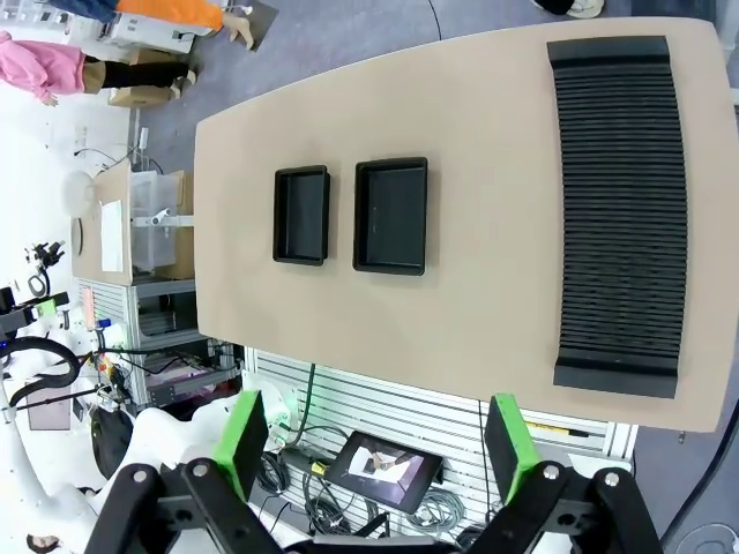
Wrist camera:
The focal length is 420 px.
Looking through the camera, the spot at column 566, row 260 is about 52cm away.
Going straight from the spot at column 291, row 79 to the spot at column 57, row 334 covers 214cm.
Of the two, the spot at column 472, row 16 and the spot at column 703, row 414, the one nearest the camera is the spot at column 703, row 414.
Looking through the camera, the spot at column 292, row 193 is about 83cm away.
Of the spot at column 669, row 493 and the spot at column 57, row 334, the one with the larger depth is the spot at column 57, row 334.
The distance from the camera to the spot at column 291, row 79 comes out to 195cm.
